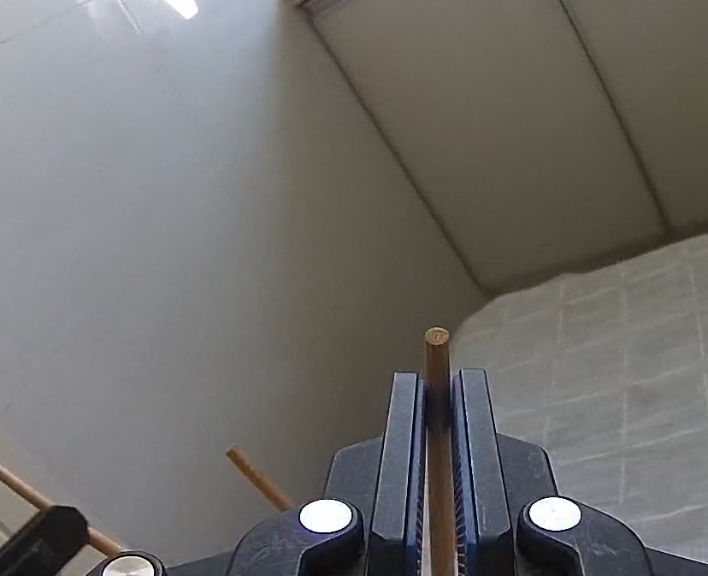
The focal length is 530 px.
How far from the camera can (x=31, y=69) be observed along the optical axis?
1.852ft

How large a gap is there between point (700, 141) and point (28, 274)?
978 mm

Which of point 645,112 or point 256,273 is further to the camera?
point 645,112

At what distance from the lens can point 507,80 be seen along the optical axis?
3.013 feet

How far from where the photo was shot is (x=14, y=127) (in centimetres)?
54.4

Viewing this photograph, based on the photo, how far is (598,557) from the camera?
7.0 centimetres

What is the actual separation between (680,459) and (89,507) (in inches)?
20.50

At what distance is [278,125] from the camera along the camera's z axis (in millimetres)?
857

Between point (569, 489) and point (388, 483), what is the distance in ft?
1.346

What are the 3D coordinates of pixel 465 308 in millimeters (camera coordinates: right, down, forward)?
(212, 40, 1141)

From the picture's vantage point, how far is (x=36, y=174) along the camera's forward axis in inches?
21.95

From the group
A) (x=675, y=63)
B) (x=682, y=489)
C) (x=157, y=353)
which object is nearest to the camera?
(x=682, y=489)

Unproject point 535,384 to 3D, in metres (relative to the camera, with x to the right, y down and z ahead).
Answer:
(0.172, 0.096, 0.560)

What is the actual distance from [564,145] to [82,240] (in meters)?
0.763

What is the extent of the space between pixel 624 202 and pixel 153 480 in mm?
865

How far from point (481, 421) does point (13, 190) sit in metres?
0.578

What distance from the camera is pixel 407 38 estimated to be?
0.931 metres

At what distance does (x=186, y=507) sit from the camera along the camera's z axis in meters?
0.609

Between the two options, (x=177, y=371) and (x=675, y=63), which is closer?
(x=177, y=371)

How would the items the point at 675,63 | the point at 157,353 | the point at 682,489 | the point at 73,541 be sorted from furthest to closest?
the point at 675,63 → the point at 157,353 → the point at 682,489 → the point at 73,541

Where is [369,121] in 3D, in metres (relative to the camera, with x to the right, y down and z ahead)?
(0.025, -0.293, 1.039)

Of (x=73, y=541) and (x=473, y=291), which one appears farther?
(x=473, y=291)

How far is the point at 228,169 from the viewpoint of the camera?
0.767 metres
